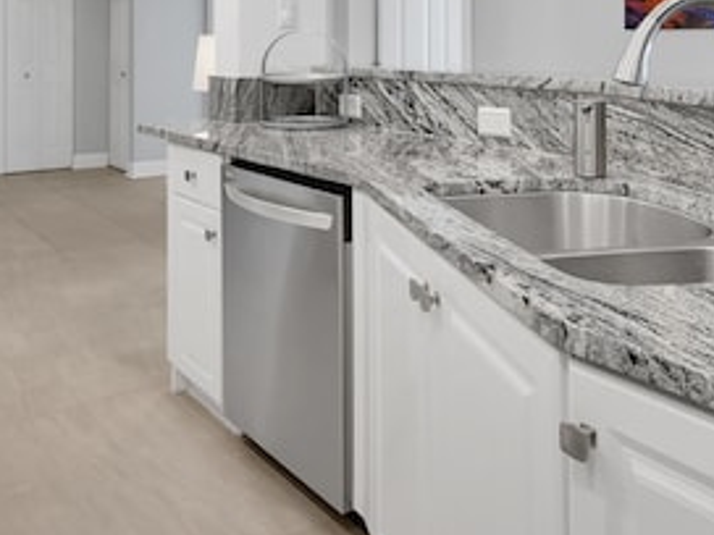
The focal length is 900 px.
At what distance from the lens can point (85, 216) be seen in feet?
20.1

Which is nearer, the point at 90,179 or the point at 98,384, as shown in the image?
the point at 98,384

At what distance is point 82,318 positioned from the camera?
12.5 feet

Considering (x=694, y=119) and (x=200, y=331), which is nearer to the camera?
(x=694, y=119)

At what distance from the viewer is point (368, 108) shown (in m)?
3.13

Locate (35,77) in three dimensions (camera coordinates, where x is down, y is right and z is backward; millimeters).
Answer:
(-1782, -3008, -8256)

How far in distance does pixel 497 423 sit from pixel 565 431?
22 centimetres

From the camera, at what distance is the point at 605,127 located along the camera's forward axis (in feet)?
6.48

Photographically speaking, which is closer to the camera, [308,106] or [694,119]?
[694,119]

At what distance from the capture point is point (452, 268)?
137 cm

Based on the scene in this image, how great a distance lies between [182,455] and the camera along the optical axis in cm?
258

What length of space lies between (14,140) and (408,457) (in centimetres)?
750

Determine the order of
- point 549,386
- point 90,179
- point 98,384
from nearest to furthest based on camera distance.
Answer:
point 549,386 < point 98,384 < point 90,179

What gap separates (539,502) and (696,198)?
845 mm

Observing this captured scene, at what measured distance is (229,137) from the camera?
106 inches

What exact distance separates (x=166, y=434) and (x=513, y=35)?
330 centimetres

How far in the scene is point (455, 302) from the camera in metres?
1.36

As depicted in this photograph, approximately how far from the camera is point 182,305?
9.51 ft

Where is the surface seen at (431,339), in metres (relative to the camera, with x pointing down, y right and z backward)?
(0.11, 0.12, -1.48)

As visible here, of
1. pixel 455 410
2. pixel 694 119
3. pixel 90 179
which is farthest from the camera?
pixel 90 179

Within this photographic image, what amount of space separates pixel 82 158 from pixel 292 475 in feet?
22.4

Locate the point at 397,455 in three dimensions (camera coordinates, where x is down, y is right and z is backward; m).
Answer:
(0.35, 0.08, -1.75)

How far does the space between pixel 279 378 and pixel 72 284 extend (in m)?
2.35
